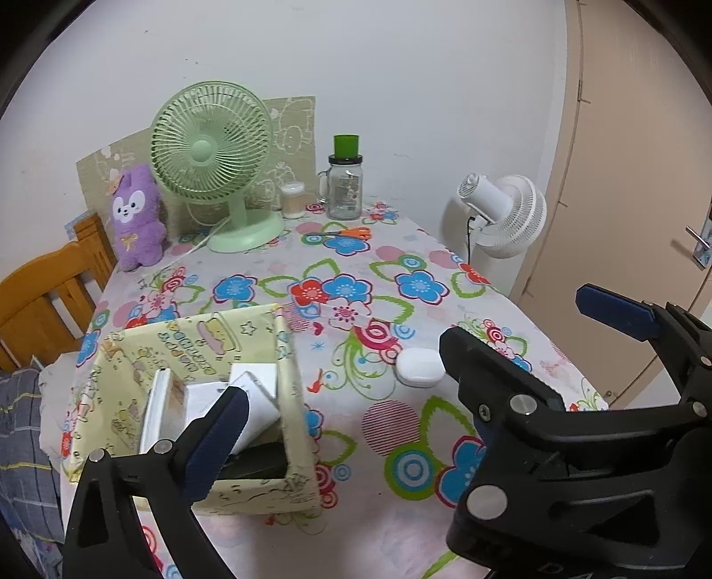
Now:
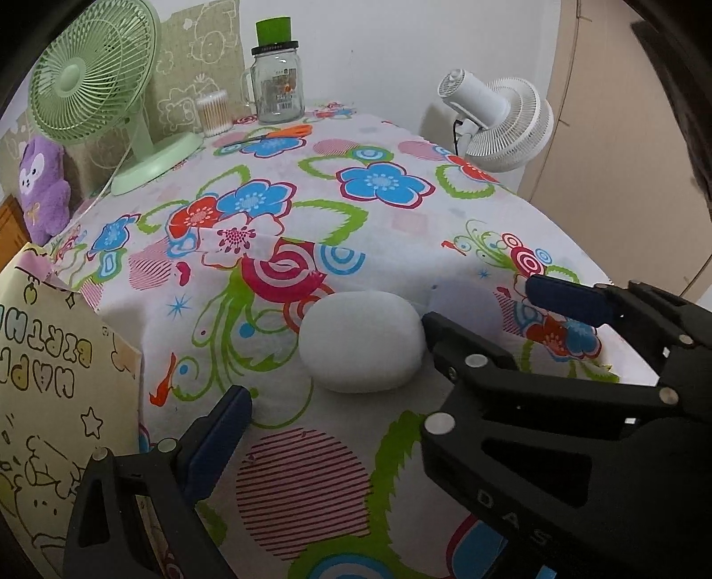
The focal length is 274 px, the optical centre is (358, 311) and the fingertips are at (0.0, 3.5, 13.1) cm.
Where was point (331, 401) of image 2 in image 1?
[404, 390]
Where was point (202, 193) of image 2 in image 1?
[307, 275]
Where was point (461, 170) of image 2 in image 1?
[466, 276]
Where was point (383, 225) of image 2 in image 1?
[422, 314]
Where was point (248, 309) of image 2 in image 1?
[361, 351]
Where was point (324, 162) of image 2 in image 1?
[385, 267]
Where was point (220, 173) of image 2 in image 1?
[315, 261]
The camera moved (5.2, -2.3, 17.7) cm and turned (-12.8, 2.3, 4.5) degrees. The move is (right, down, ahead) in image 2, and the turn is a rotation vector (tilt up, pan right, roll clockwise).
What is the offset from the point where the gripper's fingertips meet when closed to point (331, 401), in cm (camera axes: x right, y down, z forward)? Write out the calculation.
In image 1: (404, 390)
Lens distortion: small
Corrected for the turn = (404, 390) rotated by (12.8, -2.3, -4.5) degrees = (395, 323)
Disparity in y = 323 − 401 = -78 px
Pixels from centre = 323 − 311 = 12 px
Depth = (focal length × move down − pixels from centre × move ahead) / disparity = (274 × (-2.3) − 12 × 17.7) / (-78) = (-630.2 − 212.4) / (-78) = -842.6 / (-78) = 10.8 cm
Right of the camera ≈ -1.1 cm
Down from the camera ≈ 3.7 cm
Offset = (right, down, depth) − fingertips = (-1.1, 3.7, 10.8) − (0.0, 3.5, 13.1) = (-1.1, 0.2, -2.3) cm
Would closing now pinch that exact spot? yes
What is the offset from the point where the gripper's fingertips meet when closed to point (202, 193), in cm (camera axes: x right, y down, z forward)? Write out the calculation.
In image 1: (307, 275)
Lens distortion: too large to triangulate
Depth ≈ 22.1 cm
Right of the camera ≈ -15.4 cm
Down from the camera ≈ -11.7 cm
Offset = (right, down, depth) − fingertips = (-15.4, -11.7, 22.1) − (0.0, 3.5, 13.1) = (-15.4, -15.2, 9.0) cm
Would closing now pinch that exact spot? no
